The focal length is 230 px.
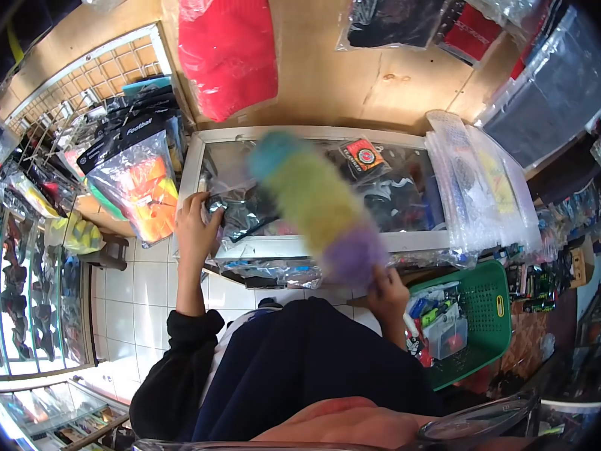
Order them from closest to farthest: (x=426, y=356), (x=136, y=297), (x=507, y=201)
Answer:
(x=507, y=201) < (x=426, y=356) < (x=136, y=297)

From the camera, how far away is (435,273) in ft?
2.77

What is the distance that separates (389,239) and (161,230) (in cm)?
48.9

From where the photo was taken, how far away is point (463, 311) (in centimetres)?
91.3

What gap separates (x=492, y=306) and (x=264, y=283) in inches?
43.52

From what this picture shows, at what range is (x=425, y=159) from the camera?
0.57 meters

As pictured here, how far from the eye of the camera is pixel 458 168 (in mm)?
439

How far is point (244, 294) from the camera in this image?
1.38m

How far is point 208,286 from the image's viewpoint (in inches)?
53.22

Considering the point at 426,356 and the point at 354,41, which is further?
the point at 426,356

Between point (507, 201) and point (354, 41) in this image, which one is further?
point (507, 201)

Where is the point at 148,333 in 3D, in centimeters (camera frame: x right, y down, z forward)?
(-103.6, 73.8, 120.5)

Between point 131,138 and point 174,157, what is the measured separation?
0.12 metres

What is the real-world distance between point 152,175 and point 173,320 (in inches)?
10.65

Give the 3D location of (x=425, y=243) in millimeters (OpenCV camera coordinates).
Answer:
(276, 39, 454)

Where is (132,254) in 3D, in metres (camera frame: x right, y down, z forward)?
(-1.228, 0.212, 1.360)

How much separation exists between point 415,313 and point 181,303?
2.917 feet

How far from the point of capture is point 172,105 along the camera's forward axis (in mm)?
338

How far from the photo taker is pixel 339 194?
35.8cm

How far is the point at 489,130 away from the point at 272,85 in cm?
26.9

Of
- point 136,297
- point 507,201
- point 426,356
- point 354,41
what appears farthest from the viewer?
point 136,297

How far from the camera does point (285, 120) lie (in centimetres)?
54.7
